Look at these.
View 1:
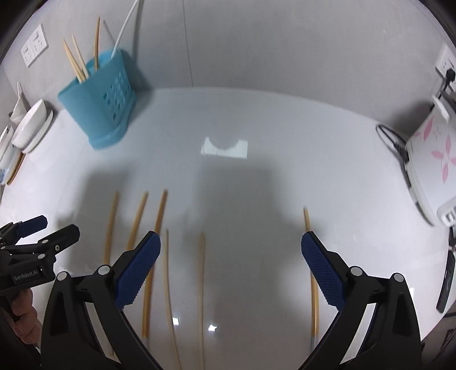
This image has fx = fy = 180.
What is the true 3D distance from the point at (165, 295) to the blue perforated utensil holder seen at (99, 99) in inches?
10
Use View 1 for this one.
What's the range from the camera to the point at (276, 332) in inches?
5
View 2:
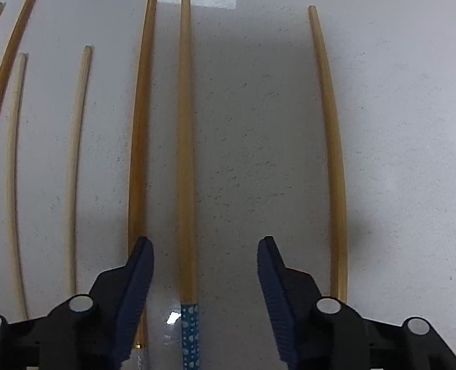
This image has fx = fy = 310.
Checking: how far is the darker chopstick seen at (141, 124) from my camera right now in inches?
5
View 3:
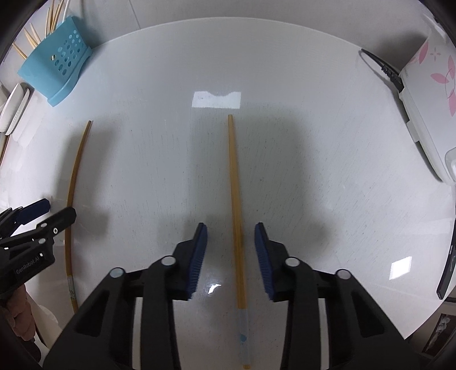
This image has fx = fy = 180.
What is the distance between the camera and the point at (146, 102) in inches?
6
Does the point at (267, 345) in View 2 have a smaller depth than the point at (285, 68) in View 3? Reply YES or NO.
YES
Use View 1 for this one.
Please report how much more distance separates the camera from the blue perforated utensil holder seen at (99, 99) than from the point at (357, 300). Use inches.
5
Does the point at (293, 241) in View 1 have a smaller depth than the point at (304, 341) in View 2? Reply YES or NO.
NO
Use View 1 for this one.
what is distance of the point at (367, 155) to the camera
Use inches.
9
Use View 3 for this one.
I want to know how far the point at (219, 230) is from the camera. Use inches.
5
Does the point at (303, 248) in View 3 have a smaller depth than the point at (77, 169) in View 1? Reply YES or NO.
YES
